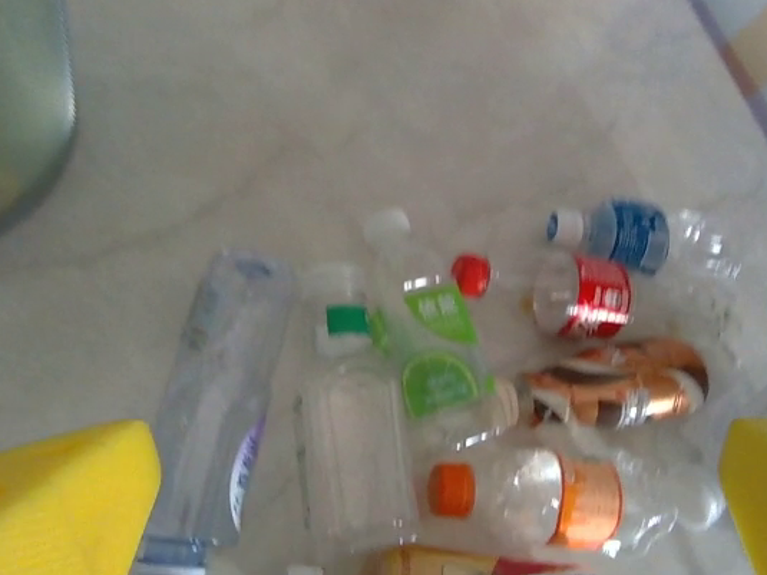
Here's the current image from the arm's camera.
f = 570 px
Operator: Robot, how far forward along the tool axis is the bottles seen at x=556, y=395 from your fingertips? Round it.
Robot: 22 centimetres from the fingertips.
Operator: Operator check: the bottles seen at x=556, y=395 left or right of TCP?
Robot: Right, judging by the image.
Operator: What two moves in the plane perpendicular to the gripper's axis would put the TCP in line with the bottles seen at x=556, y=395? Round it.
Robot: It's 8 centimetres to the right and 19 centimetres down.
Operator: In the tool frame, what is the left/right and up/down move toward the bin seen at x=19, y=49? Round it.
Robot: The in-plane displacement from the gripper axis to the bin seen at x=19, y=49 amounts to 19 centimetres to the left and 4 centimetres up.
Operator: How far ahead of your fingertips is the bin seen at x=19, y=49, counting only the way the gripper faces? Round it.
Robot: Approximately 19 centimetres.
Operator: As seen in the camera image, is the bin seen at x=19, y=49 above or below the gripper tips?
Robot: The bin seen at x=19, y=49 appears above the gripper tips in the camera image.
